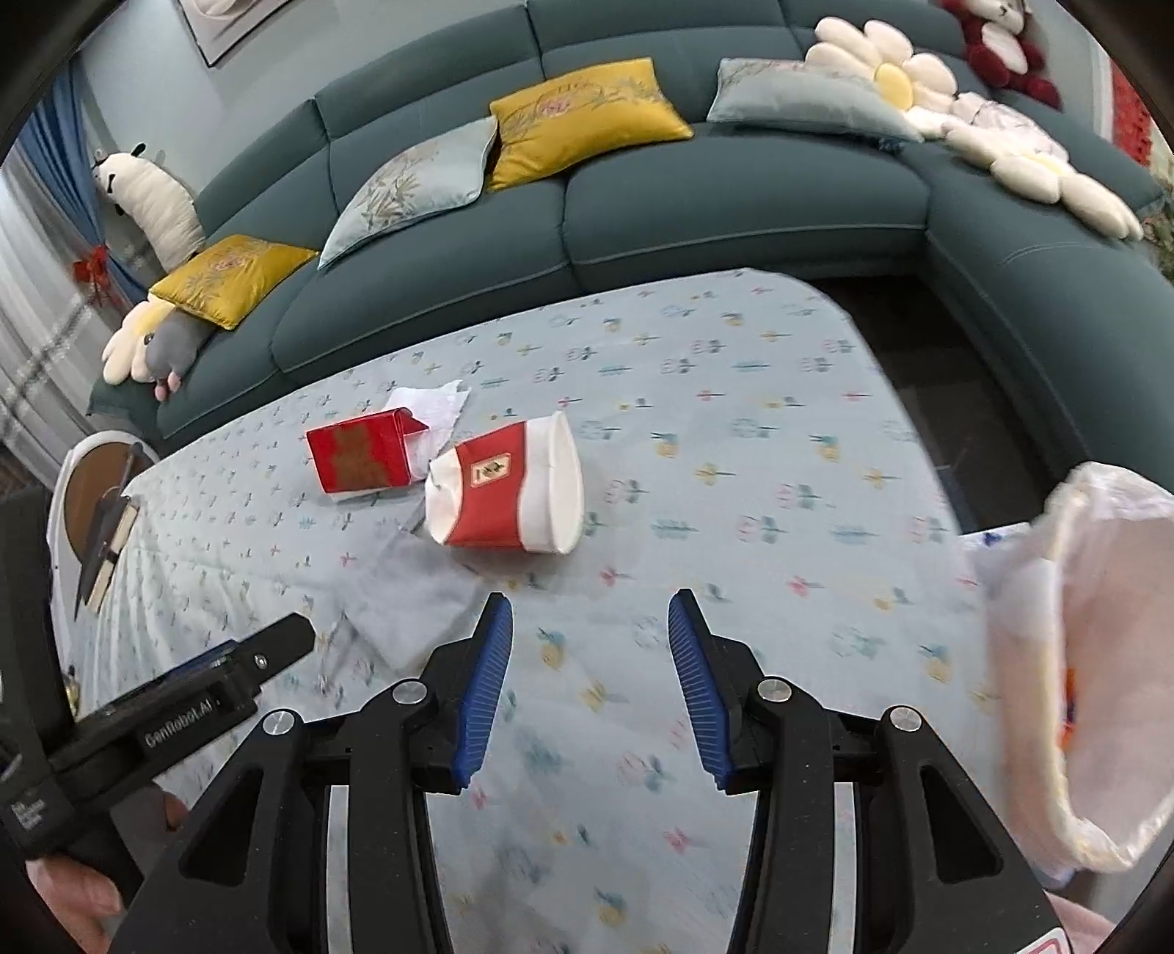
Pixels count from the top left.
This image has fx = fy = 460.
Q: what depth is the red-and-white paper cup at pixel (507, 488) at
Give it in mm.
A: Approx. 241 mm
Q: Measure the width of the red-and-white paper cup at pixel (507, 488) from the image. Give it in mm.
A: Approx. 93 mm
